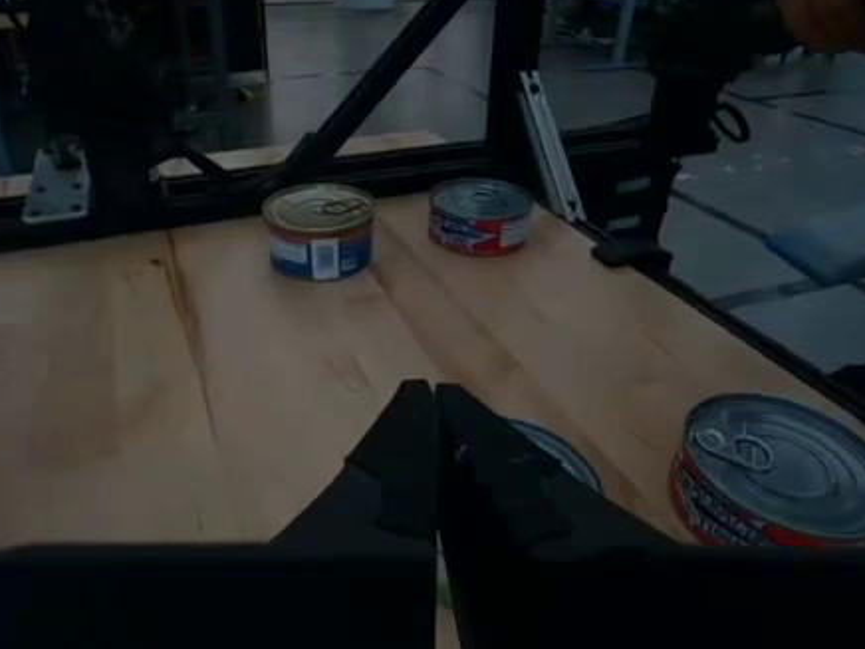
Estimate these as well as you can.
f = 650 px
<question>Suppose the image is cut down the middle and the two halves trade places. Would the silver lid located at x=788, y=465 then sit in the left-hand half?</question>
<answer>Yes</answer>
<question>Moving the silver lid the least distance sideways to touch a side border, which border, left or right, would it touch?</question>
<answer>Right</answer>
